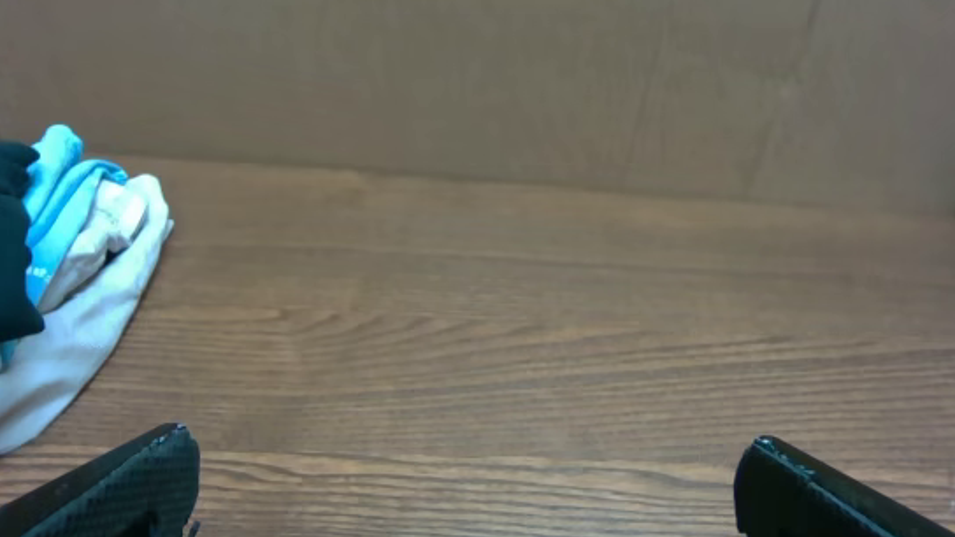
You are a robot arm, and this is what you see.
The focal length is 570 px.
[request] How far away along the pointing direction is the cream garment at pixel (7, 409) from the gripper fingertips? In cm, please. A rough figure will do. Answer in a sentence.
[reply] The along-axis distance from the fingertips to the cream garment at pixel (7, 409) works out to 14 centimetres.
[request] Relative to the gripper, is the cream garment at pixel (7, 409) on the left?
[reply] yes
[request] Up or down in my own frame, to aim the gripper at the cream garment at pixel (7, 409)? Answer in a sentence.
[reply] For pointing at the cream garment at pixel (7, 409), the required vertical shift in the gripper's own frame is down.
